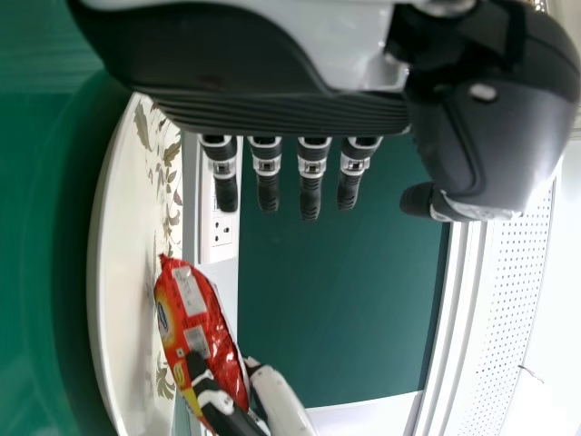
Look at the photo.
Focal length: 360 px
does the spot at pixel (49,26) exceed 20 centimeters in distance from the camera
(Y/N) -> N.
